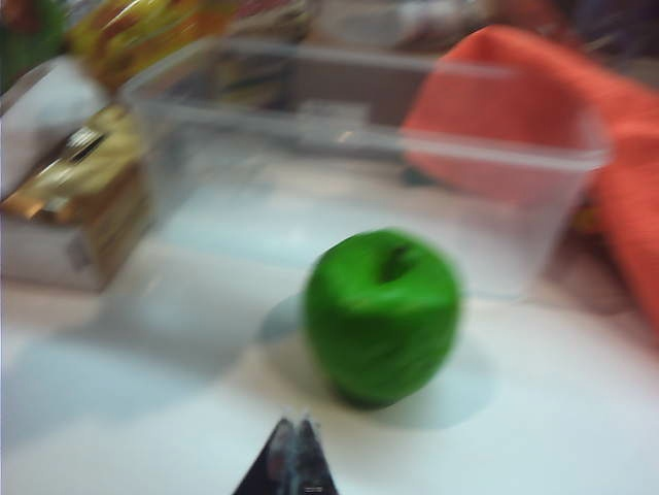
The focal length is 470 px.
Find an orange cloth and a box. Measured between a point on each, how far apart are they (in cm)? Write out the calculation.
Orange cloth: at (625, 186), depth: about 27.6 cm
Box: at (269, 179), depth: about 29.8 cm
Offset across the image: about 21.2 cm
Depth offset = 29.8 - 27.6 = 2.2 cm
Straight-line distance = sqrt(offset across the image^2 + depth offset^2) = sqrt(21.2^2 + 2.2^2) = 21.3 cm
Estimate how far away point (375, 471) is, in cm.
21.3
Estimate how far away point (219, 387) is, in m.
0.24
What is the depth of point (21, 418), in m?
0.23
